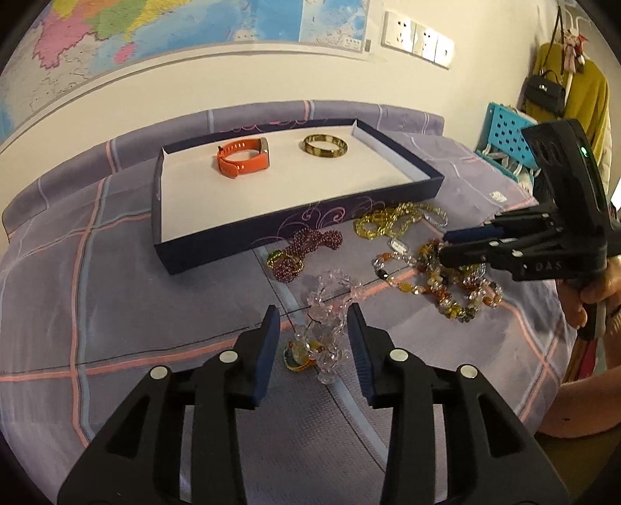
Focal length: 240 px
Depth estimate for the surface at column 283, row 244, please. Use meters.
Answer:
0.187 meters.
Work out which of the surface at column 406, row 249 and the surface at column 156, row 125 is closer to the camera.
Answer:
The surface at column 406, row 249.
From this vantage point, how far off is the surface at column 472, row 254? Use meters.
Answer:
0.154 meters.
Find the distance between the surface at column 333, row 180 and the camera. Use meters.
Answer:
0.256 meters.
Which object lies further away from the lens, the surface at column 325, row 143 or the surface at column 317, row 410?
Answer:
The surface at column 325, row 143.
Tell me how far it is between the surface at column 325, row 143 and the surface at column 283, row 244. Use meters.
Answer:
0.208 meters.
